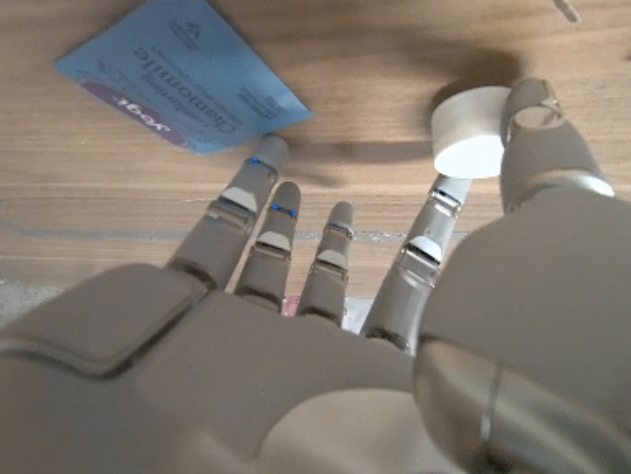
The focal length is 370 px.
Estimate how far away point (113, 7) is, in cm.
11.4
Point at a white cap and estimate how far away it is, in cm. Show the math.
Location: (466, 132)
Opposite edges: (470, 90), (470, 179)
Size in the image = 179 - 90 = 89 px
Actual size: about 3.2 cm
Depth = focal length * actual size / size in the image = 370 * 3.2 / 89 = 13.3 cm
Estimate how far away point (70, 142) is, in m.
0.188
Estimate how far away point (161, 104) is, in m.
0.149
